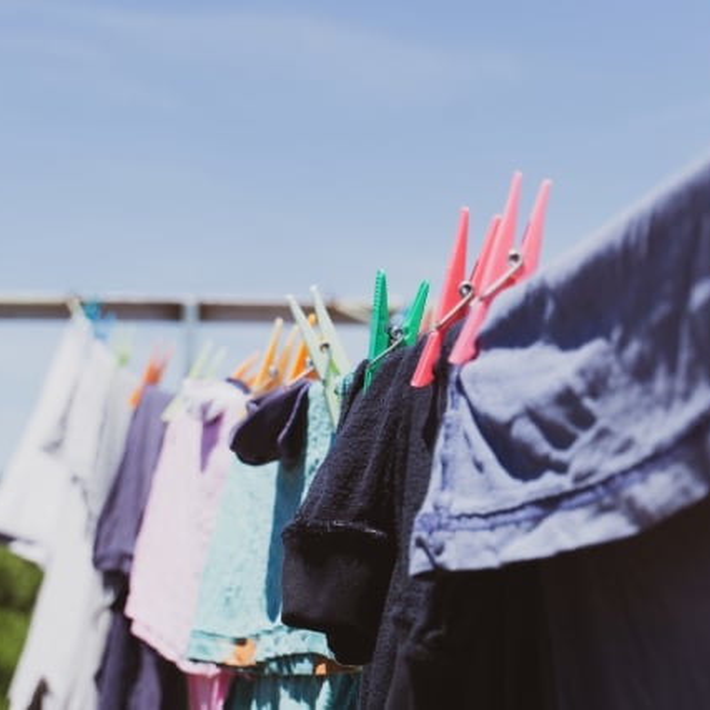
Question: How broad is the green clothespin seen at <378, 323>?
Answer: 0.01 m

Question: Actual length of the green clothespin seen at <378, 323>, please.
Answer: 0.07 m

